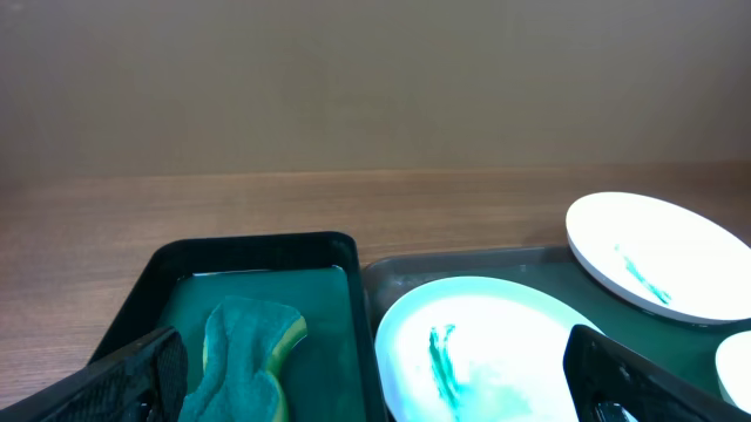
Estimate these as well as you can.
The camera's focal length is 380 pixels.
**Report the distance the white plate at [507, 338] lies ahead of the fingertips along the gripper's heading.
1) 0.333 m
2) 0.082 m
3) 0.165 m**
3) 0.165 m

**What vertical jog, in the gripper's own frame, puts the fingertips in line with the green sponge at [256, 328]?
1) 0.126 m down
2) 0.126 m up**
1) 0.126 m down

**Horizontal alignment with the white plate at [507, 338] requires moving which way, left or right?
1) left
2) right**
2) right

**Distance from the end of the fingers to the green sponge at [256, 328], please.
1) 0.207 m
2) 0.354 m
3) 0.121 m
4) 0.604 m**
1) 0.207 m

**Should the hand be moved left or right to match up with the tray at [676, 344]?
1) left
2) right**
2) right

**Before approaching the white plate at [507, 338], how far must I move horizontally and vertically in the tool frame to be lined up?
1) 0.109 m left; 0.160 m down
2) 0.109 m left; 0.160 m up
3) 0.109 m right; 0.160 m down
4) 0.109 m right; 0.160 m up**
3) 0.109 m right; 0.160 m down

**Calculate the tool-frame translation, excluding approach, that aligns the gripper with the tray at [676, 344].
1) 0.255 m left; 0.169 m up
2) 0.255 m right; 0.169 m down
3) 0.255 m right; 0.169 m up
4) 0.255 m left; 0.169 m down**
2) 0.255 m right; 0.169 m down

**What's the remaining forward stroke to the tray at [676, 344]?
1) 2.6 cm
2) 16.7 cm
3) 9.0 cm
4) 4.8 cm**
2) 16.7 cm

